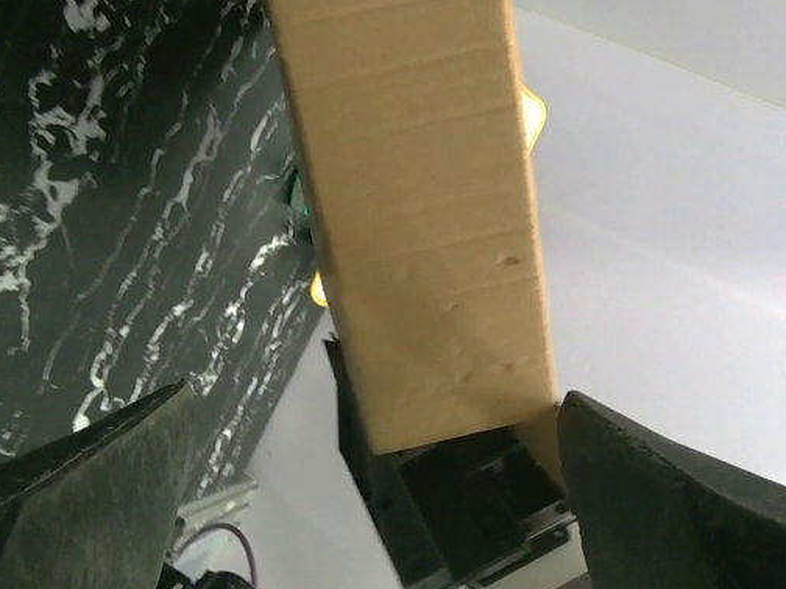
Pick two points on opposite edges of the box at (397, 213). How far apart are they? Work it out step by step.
Real span ≈ 6.3 cm
Edges: (312, 226), (532, 195)
Apparent span = √((532 - 312)² + (226 - 195)²) = 222 px
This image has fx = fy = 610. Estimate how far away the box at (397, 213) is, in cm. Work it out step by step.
Depth = focal length × real span / apparent span = 610 × 6.3 / 222 = 17.3 cm
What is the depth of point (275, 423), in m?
0.808
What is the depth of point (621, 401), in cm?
78.1
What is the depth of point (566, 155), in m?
0.817
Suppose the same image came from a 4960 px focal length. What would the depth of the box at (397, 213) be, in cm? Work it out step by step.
Depth = focal length × real span / apparent span = 4960 × 6.3 / 222 = 140.8 cm
